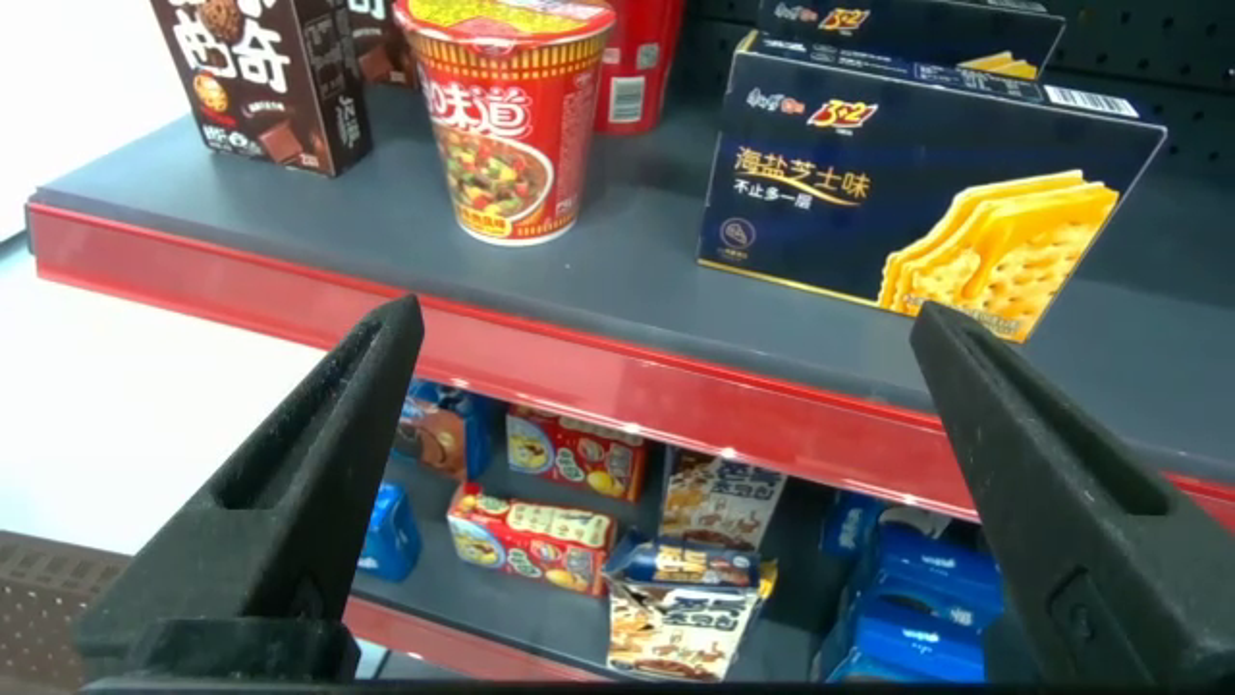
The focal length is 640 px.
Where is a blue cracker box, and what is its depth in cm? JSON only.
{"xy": [923, 182], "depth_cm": 26.3}
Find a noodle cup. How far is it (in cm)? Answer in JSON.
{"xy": [508, 51], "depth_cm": 25.1}
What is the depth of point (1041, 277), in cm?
27.5
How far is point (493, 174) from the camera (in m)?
0.296
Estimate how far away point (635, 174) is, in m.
0.384
